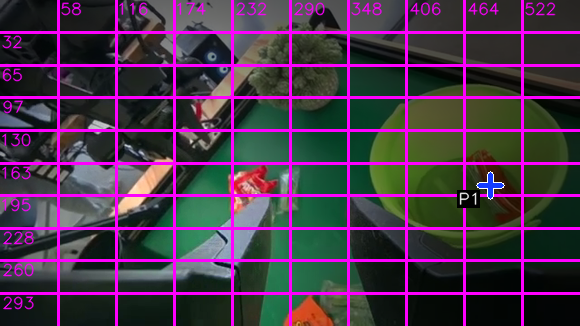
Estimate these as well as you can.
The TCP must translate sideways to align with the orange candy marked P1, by 203 millimeters to the right.
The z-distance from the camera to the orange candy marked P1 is 308 millimeters.
